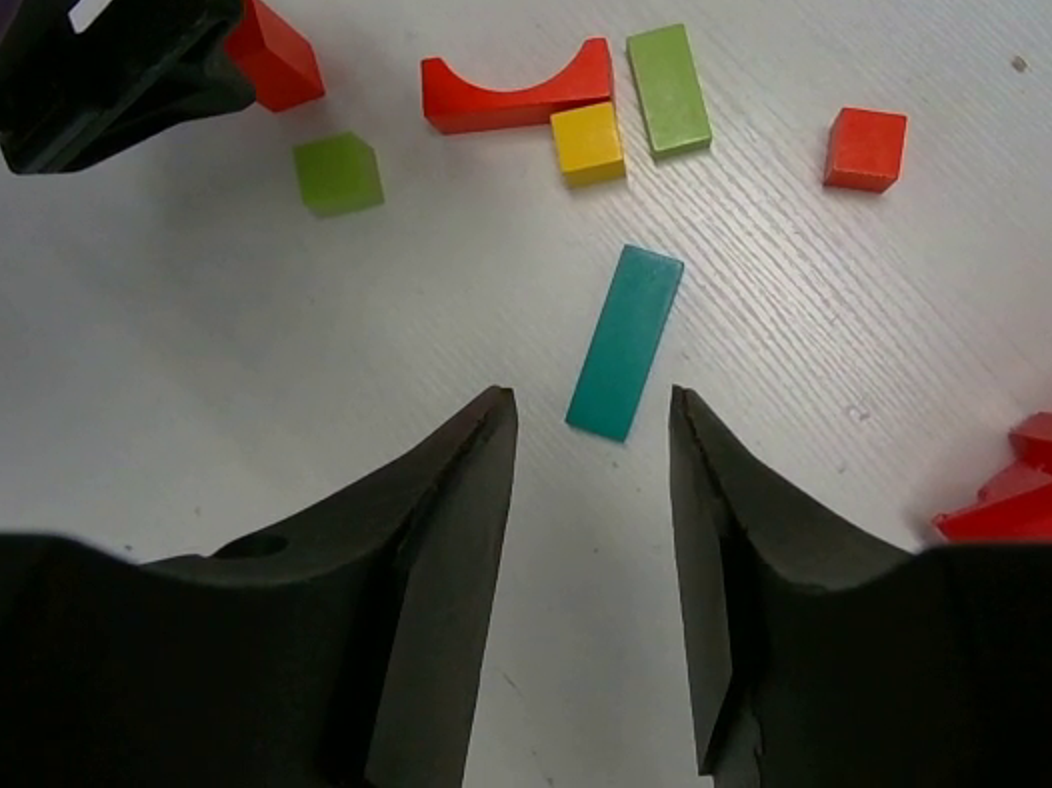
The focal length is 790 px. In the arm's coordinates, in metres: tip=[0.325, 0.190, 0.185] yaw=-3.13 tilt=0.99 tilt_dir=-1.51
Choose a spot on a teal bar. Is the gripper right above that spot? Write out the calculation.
Teal bar: at (613, 377)
Spot straight below the gripper: (638, 405)
Error right in the picture ≈ -0.011 m
Error up in the picture ≈ 0.011 m
Picture right, in the arm's axes = (cos(yaw), sin(yaw)) = (cos(-3.13), sin(-3.13)) = (-1.000, -0.012)
Picture up, in the arm's axes = (-sin(yaw), cos(yaw)) = (0.012, -1.000)
Move = error right × picture right + error up × picture up = -0.011 × (-1.000, -0.012) + 0.011 × (0.012, -1.000) = (0.011, -0.011) m
New position = tip + move = (0.325, 0.190) + (0.011, -0.011) = (0.336, 0.179) m
Length of the move = √(0.011² + (-0.011)²) = 0.016 m
Lined up (within 0.02 m)? 0.016 < 0.02, so yes
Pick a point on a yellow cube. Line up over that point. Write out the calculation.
Yellow cube: at (587, 133)
Spot straight below the gripper: (638, 405)
Error right in the picture ≈ -0.020 m
Error up in the picture ≈ 0.105 m
Picture right, in the arm's axes = (cos(yaw), sin(yaw)) = (cos(-3.13), sin(-3.13)) = (-1.000, -0.012)
Picture up, in the arm's axes = (-sin(yaw), cos(yaw)) = (0.012, -1.000)
Move = error right × picture right + error up × picture up = -0.020 × (-1.000, -0.012) + 0.105 × (0.012, -1.000) = (0.021, -0.105) m
New position = tip + move = (0.325, 0.190) + (0.021, -0.105) = (0.346, 0.085) m
Length of the move = √(0.021² + (-0.105)²) = 0.107 m
Lined up before the move (within 0.02 m)? 0.107 ≥ 0.02, so no
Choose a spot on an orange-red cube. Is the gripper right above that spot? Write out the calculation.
Orange-red cube: at (867, 143)
Spot straight below the gripper: (638, 405)
Error right in the picture ≈ 0.087 m
Error up in the picture ≈ 0.099 m
Picture right, in the arm's axes = (cos(yaw), sin(yaw)) = (cos(-3.13), sin(-3.13)) = (-1.000, -0.012)
Picture up, in the arm's axes = (-sin(yaw), cos(yaw)) = (0.012, -1.000)
Move = error right × picture right + error up × picture up = 0.087 × (-1.000, -0.012) + 0.099 × (0.012, -1.000) = (-0.086, -0.100) m
New position = tip + move = (0.325, 0.190) + (-0.086, -0.100) = (0.239, 0.090) m
Length of the move = √((-0.086)² + (-0.100)²) = 0.132 m
Lined up (within 0.02 m)? 0.132 ≥ 0.02, so no
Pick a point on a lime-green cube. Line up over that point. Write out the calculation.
Lime-green cube: at (337, 169)
Spot straight below the gripper: (638, 405)
Error right in the picture ≈ -0.121 m
Error up in the picture ≈ 0.092 m
Picture right, in the arm's axes = (cos(yaw), sin(yaw)) = (cos(-3.13), sin(-3.13)) = (-1.000, -0.012)
Picture up, in the arm's axes = (-sin(yaw), cos(yaw)) = (0.012, -1.000)
Move = error right × picture right + error up × picture up = -0.121 × (-1.000, -0.012) + 0.092 × (0.012, -1.000) = (0.122, -0.091) m
New position = tip + move = (0.325, 0.190) + (0.122, -0.091) = (0.447, 0.099) m
Length of the move = √(0.122² + (-0.091)²) = 0.152 m
Lined up before the move (within 0.02 m)? 0.152 ≥ 0.02, so no
